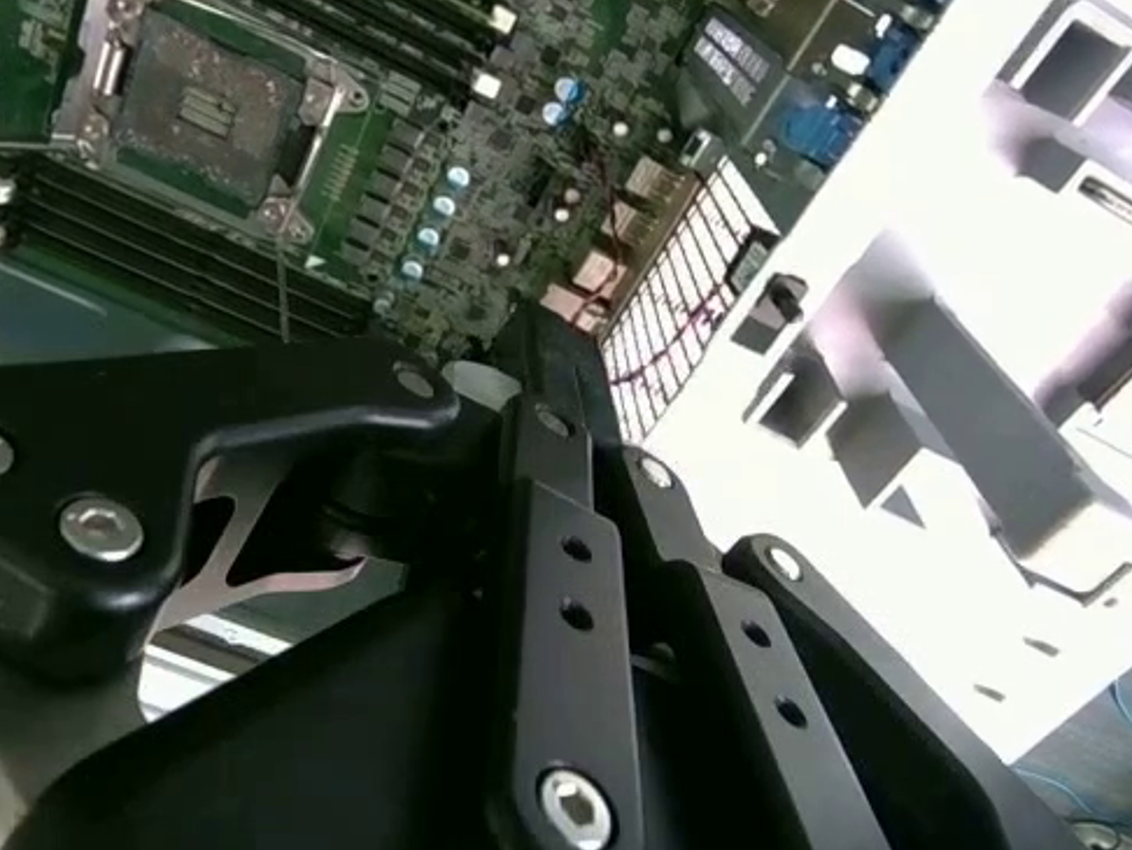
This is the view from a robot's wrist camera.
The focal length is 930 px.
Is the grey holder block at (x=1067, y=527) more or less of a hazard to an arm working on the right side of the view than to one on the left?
more

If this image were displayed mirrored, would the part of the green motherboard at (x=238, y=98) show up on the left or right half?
right

